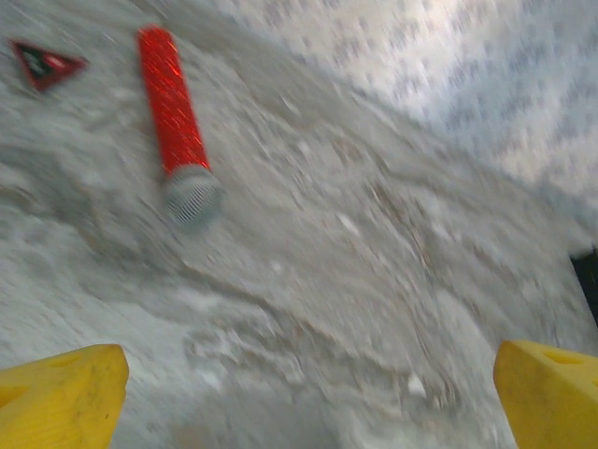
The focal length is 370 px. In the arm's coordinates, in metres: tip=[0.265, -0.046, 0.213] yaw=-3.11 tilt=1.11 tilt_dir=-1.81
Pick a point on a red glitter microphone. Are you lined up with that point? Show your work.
Red glitter microphone: pixel (193, 192)
Going straight down, the gripper lands at: (165, 428)
Error right in the picture ~ -0.019 m (as if seen from straight overhead; perspective puts the point's pixel right of the landing spot)
Error up in the picture ~ 0.162 m
Picture right, in the arm's axes = (cos(yaw), sin(yaw)) = (cos(-3.11), sin(-3.11)) = (-1.000, -0.032)
Picture up, in the arm's axes = (-sin(yaw), cos(yaw)) = (0.032, -1.000)
Move = error right * picture right + error up * picture up = -0.019 * (-1.000, -0.032) + 0.162 * (0.032, -1.000) = (0.024, -0.161) m
Goal = tip + move = (0.265, -0.046) + (0.024, -0.161) = (0.289, -0.207) m
Length of the move = sqrt(0.024**2 + (-0.161)**2) = 0.163 m
Lined up (within 0.02 m)? 0.163 >= 0.02, so no
